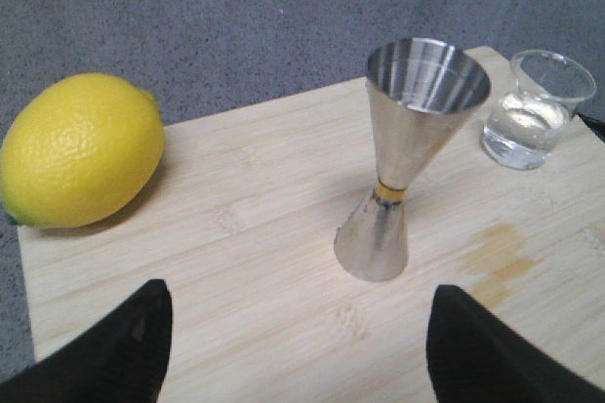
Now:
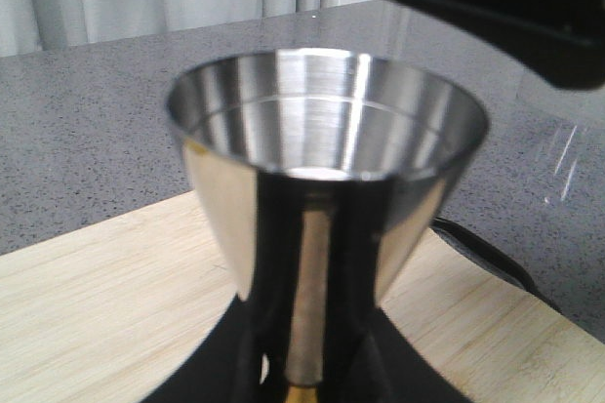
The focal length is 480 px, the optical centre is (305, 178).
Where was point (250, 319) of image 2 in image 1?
on the gripper
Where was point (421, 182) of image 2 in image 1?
moved
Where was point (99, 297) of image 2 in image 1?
[334, 140]
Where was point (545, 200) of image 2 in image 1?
out of view
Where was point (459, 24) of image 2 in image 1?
moved
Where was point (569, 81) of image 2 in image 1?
moved
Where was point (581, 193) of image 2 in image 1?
out of view
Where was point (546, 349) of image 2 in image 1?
out of view
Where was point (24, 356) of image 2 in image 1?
[296, 170]
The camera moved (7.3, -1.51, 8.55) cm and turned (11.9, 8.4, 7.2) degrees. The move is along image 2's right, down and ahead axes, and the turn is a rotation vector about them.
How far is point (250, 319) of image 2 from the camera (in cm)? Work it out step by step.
In image 1: it moves with the camera, so can't triangulate
Depth ≈ 8.2 cm
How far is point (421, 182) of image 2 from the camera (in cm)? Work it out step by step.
In image 1: it moved, so can't triangulate
Depth ≈ 6.0 cm
